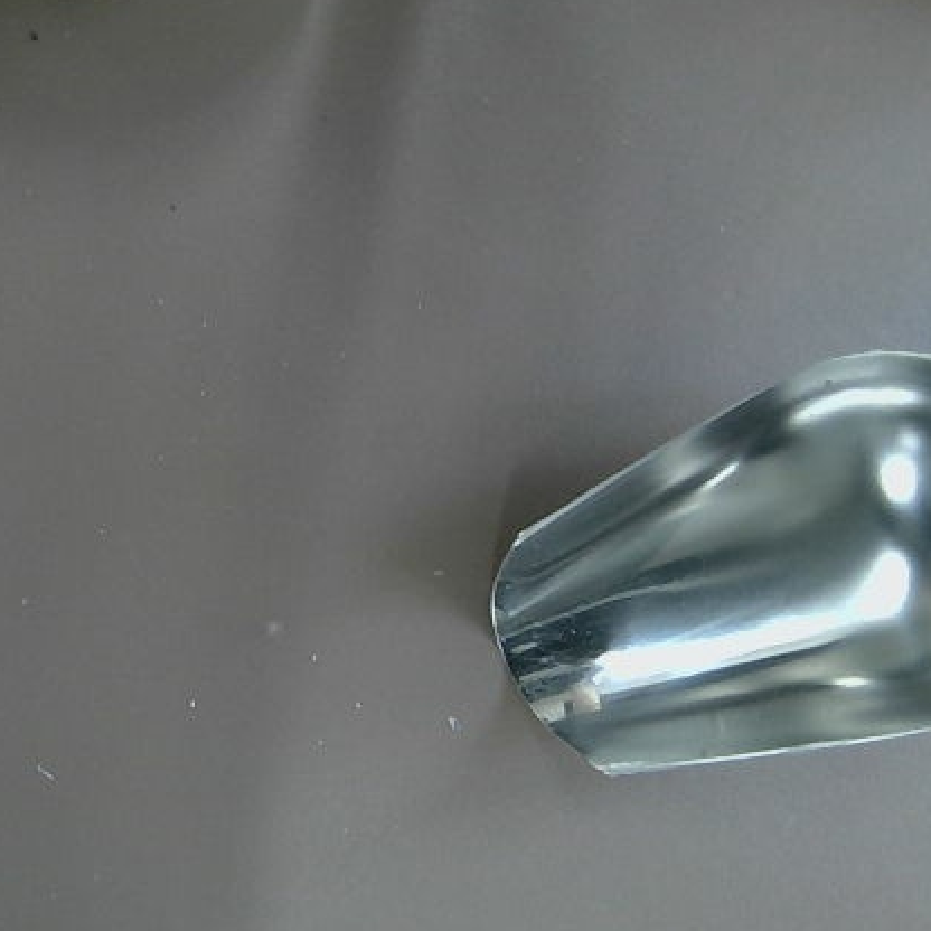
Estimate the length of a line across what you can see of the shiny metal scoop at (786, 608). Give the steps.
Real size ~ 9.5 cm
Edge pixels: (757, 394), (806, 749)
Apparent size = sqrt((806 - 757)**2 + (749 - 394)**2) = 358 px
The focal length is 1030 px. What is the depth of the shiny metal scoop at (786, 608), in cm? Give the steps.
Distance = focal length * real size / apparent size = 1030 * 9.5 / 358 = 27.3 cm
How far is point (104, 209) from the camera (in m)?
0.30
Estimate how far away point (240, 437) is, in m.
0.30
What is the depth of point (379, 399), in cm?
30.1
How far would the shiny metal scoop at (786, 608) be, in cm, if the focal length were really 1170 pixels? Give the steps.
Distance = focal length * real size / apparent size = 1170 * 9.5 / 358 = 31.0 cm
